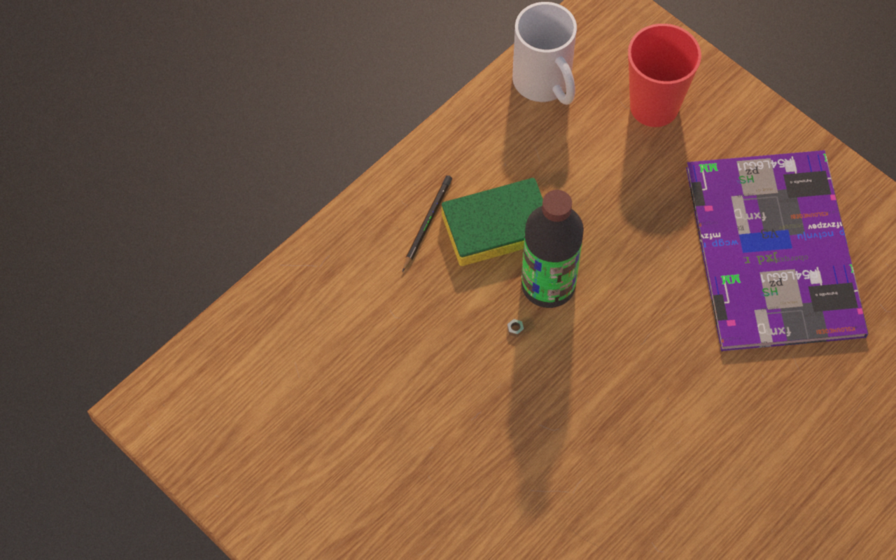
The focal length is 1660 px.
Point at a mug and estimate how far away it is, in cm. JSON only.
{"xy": [544, 66], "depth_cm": 188.1}
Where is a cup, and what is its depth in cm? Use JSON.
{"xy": [661, 63], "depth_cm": 191.6}
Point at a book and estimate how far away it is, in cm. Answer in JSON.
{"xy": [775, 251], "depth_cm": 184.0}
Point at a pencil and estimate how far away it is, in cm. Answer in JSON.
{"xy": [427, 220], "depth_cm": 186.4}
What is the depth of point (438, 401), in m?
1.772
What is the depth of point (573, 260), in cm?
174.2
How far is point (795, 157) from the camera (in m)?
1.895
